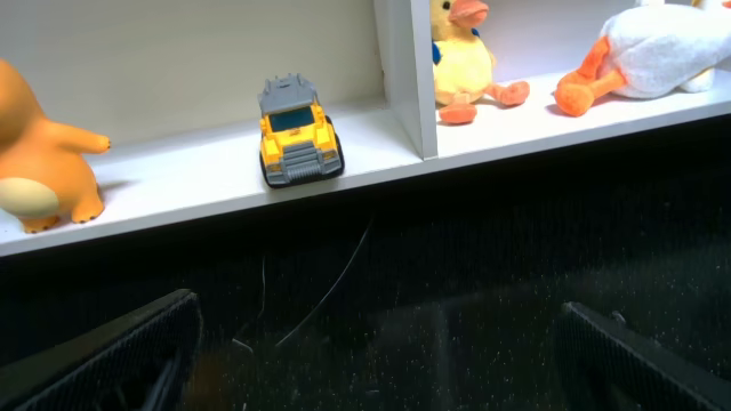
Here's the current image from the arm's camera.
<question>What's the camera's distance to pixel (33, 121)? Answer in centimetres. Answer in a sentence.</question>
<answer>It's 27.3 cm away.</answer>
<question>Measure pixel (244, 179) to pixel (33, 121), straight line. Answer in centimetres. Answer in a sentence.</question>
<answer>I get 15.6 cm.</answer>
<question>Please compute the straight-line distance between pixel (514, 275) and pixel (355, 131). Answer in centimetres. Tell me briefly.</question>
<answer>Roughly 19.9 cm.</answer>
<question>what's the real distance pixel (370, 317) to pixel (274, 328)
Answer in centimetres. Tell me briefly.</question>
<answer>Roughly 7.9 cm.</answer>
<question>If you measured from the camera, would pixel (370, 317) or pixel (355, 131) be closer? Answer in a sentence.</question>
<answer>That's pixel (370, 317).</answer>
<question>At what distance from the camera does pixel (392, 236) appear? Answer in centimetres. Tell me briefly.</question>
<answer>Roughly 37.7 cm.</answer>
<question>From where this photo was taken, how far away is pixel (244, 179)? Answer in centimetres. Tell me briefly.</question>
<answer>Roughly 31.9 cm.</answer>
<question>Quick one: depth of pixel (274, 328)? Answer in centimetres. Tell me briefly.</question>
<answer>30.2 cm from the camera.</answer>
